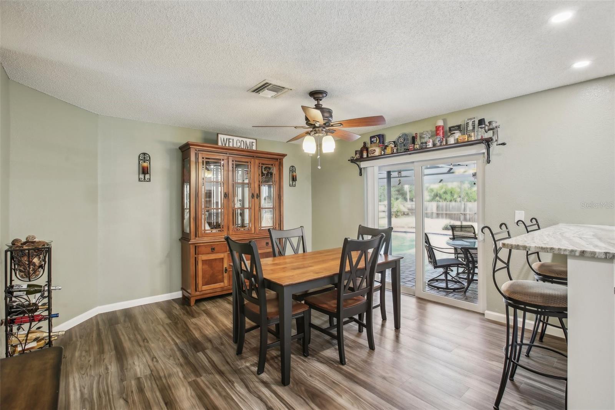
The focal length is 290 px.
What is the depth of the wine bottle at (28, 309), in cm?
225.0
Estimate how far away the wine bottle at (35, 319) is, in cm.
223.4
